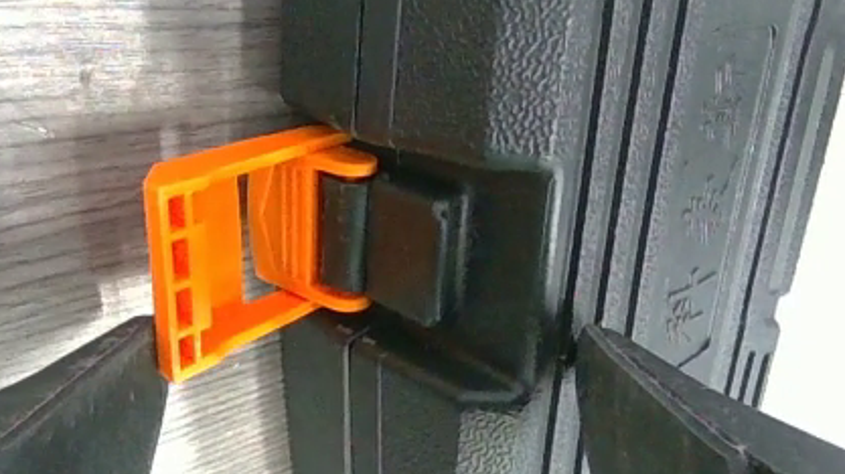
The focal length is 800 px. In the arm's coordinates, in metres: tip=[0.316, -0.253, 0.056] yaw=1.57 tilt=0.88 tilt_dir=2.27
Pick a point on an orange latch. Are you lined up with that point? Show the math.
Orange latch: at (205, 319)
Going straight down, the gripper lands at: (319, 312)
Error right in the image: about -0.026 m
Error up in the image: about 0.006 m
Image right, in the arm's axes = (cos(yaw), sin(yaw)) = (cos(1.57), sin(1.57)) = (0.001, 1.000)
Image up, in the arm's axes = (-sin(yaw), cos(yaw)) = (-1.000, 0.001)
Move = error right * image right + error up * image up = -0.026 * (0.001, 1.000) + 0.006 * (-1.000, 0.001) = (-0.006, -0.026) m
Goal = tip + move = (0.316, -0.253) + (-0.006, -0.026) = (0.310, -0.279) m
Distance to move = sqrt((-0.006)^2 + (-0.026)^2) = 0.027 m
Lined up (within 0.02 m)? 0.027 >= 0.02, so no
